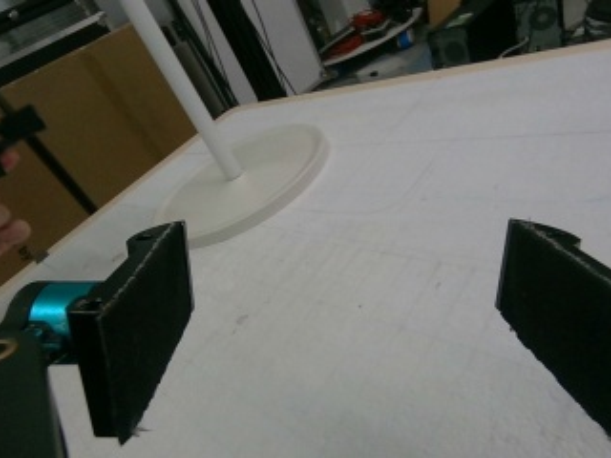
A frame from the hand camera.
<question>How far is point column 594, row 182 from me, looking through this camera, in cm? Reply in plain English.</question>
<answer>The range from the camera to point column 594, row 182 is 23.5 cm.</answer>
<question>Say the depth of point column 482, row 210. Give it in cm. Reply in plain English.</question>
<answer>Point column 482, row 210 has a depth from the camera of 25.7 cm.</answer>
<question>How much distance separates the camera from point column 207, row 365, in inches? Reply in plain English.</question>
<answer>The distance from the camera to point column 207, row 365 is 10.0 in.</answer>
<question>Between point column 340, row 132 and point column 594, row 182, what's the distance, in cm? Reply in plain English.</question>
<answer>Point column 340, row 132 and point column 594, row 182 sit about 25.9 cm from each other.</answer>
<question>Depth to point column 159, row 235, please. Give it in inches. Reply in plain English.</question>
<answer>The distance between the lens and point column 159, row 235 is 3.5 in.</answer>
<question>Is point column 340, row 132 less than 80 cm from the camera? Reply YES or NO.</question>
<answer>YES</answer>
